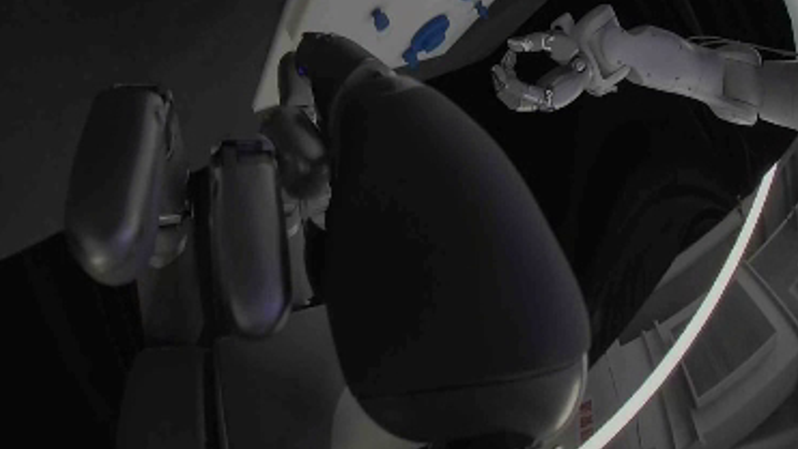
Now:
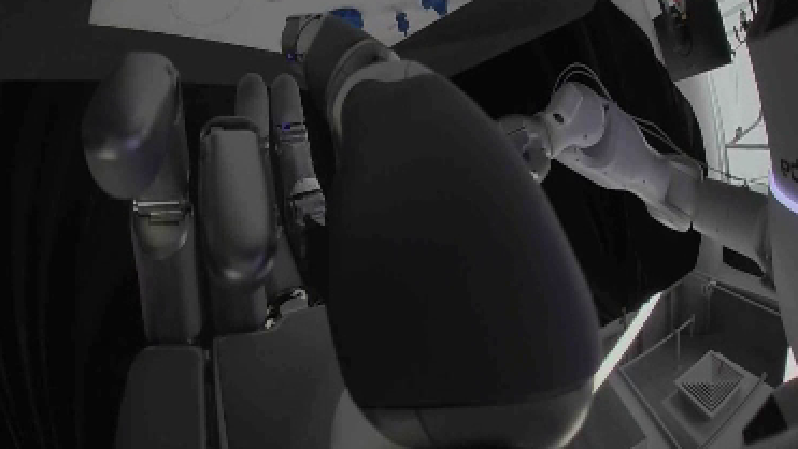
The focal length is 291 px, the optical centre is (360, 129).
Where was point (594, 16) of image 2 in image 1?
out of view
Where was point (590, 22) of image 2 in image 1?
out of view
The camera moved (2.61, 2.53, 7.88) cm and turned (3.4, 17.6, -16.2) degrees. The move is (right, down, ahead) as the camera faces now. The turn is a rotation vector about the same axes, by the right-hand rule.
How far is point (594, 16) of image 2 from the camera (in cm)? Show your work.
In image 1: out of view, so can't triangulate
Depth ~ 106.3 cm
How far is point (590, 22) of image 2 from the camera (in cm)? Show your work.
In image 1: out of view, so can't triangulate
Depth ~ 106.3 cm
